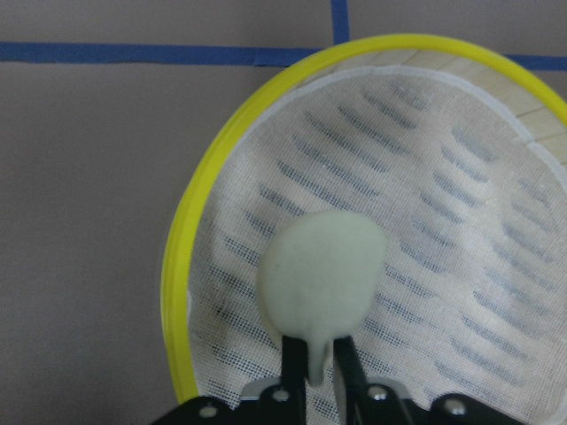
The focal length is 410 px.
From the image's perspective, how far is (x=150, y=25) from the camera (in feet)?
0.654

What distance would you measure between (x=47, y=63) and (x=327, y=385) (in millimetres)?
191

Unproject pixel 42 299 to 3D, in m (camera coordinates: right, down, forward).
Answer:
(-0.108, 0.039, 0.181)

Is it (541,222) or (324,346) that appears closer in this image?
(324,346)

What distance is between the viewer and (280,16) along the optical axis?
0.718ft

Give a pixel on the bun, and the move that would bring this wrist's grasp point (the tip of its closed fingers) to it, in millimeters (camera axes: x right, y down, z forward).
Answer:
(324,274), offset (3, -34, 3)

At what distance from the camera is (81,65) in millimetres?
190

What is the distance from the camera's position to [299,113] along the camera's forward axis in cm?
18.7

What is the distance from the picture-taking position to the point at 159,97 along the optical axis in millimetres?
199

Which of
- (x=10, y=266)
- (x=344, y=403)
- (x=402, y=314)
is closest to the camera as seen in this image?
(x=344, y=403)

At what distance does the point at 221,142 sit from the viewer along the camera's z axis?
15.8 cm

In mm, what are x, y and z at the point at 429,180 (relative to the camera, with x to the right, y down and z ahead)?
(74, -16, 213)

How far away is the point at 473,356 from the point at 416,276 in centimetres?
5.2

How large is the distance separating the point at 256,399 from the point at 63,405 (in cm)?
11.5

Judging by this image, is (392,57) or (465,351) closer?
(392,57)

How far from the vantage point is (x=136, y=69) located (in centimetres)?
19.7

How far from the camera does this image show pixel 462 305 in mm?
213

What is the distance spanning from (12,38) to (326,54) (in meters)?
0.141
